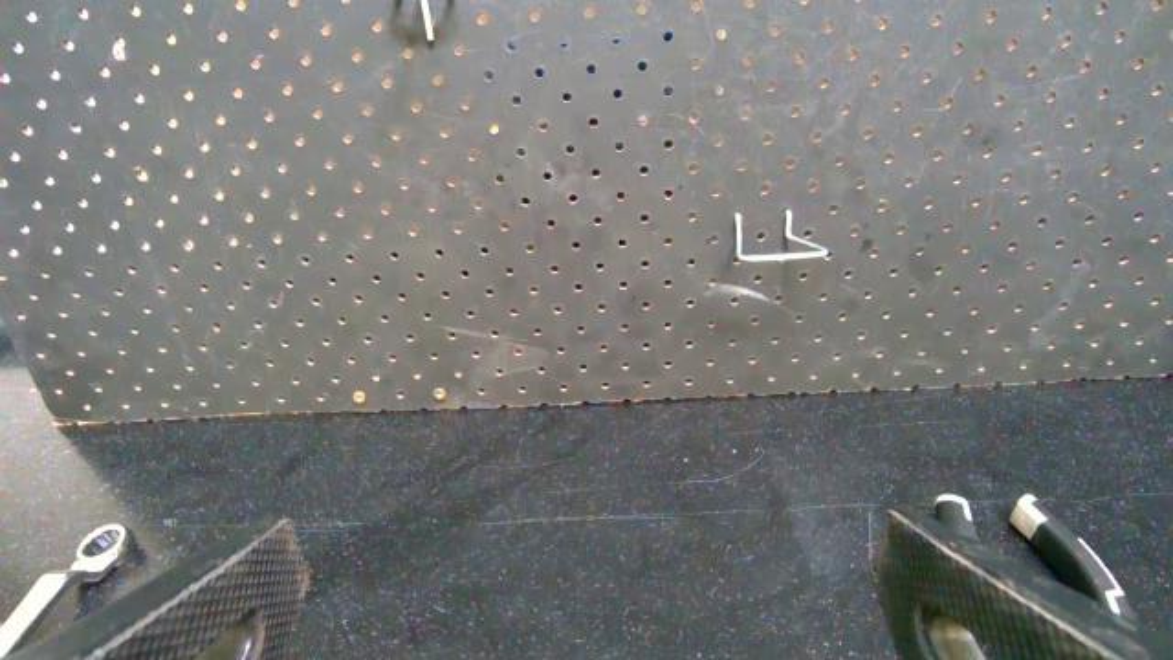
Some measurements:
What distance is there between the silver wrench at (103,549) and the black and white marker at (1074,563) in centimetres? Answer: approximately 44.7 centimeters
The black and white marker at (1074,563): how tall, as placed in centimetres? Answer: approximately 1.5 centimeters
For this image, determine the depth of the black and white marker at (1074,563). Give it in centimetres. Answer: approximately 24.6 centimeters
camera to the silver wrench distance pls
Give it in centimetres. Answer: approximately 29.3 centimeters
